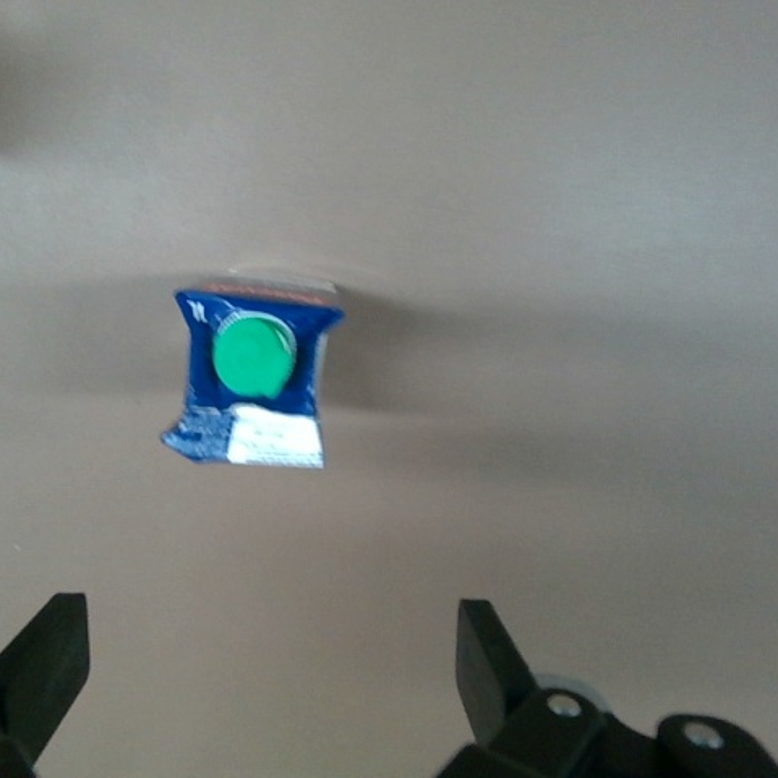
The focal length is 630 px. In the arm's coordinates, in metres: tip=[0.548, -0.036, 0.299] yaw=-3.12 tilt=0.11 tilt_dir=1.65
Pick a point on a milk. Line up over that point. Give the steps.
Milk: at (252, 378)
Spot straight below the gripper: (296, 398)
Gap right in the picture ≈ -0.013 m
Gap up in the picture ≈ 0.050 m
Picture right, in the arm's axes = (cos(yaw), sin(yaw)) = (cos(-3.12), sin(-3.12)) = (-1.000, -0.022)
Picture up, in the arm's axes = (-sin(yaw), cos(yaw)) = (0.022, -1.000)
Move = gap right × picture right + gap up × picture up = -0.013 × (-1.000, -0.022) + 0.050 × (0.022, -1.000) = (0.014, -0.050) m
Goal = tip + move = (0.548, -0.036) + (0.014, -0.050) = (0.562, -0.086) m
Distance to move = √(0.014² + (-0.050)²) = 0.052 m
Lined up to begin with (within 0.02 m)? 0.052 ≥ 0.02, so no
